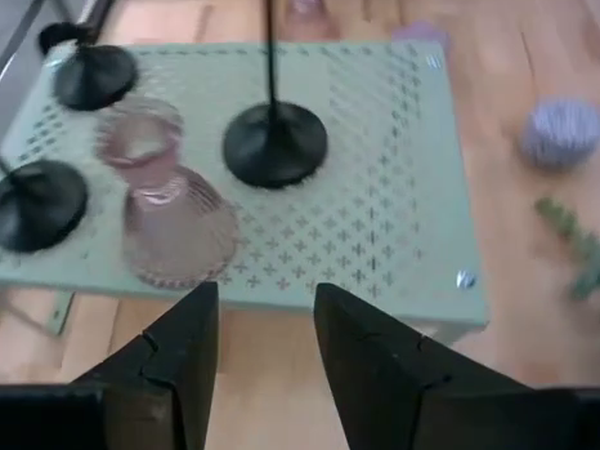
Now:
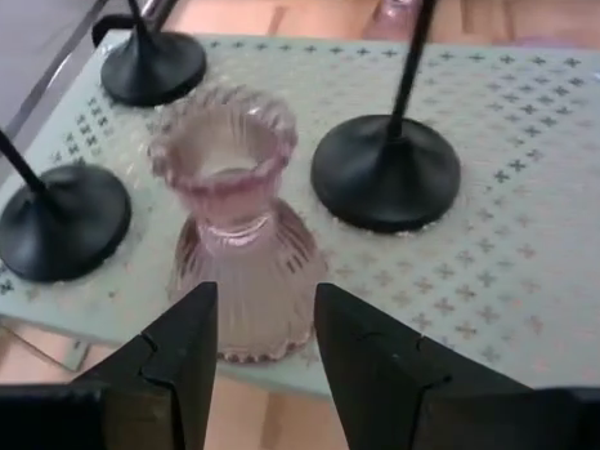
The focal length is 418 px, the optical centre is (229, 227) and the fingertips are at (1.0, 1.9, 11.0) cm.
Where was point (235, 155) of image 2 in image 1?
[151, 144]
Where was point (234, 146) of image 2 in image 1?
[150, 138]
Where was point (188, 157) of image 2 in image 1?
[122, 148]
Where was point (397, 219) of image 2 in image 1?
[282, 178]
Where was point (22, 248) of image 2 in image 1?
[7, 228]
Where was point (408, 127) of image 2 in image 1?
[285, 111]
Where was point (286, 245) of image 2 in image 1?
[196, 200]
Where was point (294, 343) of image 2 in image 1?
[212, 270]
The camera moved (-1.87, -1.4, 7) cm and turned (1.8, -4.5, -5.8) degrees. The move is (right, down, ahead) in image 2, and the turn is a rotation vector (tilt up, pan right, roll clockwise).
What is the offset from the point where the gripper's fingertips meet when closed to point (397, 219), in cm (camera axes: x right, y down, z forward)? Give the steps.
In image 1: (282, 178)
Lens distortion: small
Without the rotation = (282, 178) rotated by (-1.8, 4.5, 5.8) degrees = (320, 198)
Parallax in x = 320 - 397 = -77 px
Pixels from centre = 320 - 229 = 91 px
Depth = (focal length * move right - pixels from centre * move ahead) / parallax = (418 * (-1.87) - 91 * 7) / (-77) = (-781.66 - 637) / (-77) = -1418.66 / (-77) = 18.4 cm
Right of the camera = (x - centre x) * depth / focal length = (397 - 229) * 18.4 / 418 = 7.4 cm
Down from the camera = (y - centre y) * depth / focal length = (219 - 227) * 18.4 / 418 = -0.4 cm
Offset = (right, down, depth) - fingertips = (7.4, -0.4, 18.4) - (1.0, 1.9, 11.0) = (6.4, -2.3, 7.4) cm
Would the fingertips close on that exact spot? no
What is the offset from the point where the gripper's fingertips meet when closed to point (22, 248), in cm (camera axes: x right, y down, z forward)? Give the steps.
In image 1: (7, 228)
Lens distortion: small
Without the rotation = (7, 228) rotated by (-1.8, 4.5, 5.8) degrees = (48, 221)
Parallax in y = 221 - 248 = -27 px
Pixels from centre = 221 - 227 = -6 px
Depth = (focal length * move down - pixels from centre * move ahead) / parallax = (418 * (-1.4) - (-6) * 7) / (-27) = (-585.2 - (-42)) / (-27) = -543.2 / (-27) = 20.1 cm
Right of the camera = (x - centre x) * depth / focal length = (22 - 229) * 20.1 / 418 = -10.0 cm
Down from the camera = (y - centre y) * depth / focal length = (248 - 227) * 20.1 / 418 = 1.0 cm
Offset = (right, down, depth) - fingertips = (-10.0, 1.0, 20.1) - (1.0, 1.9, 11.0) = (-11.0, -0.9, 9.1) cm
Would the fingertips close on that exact spot? no
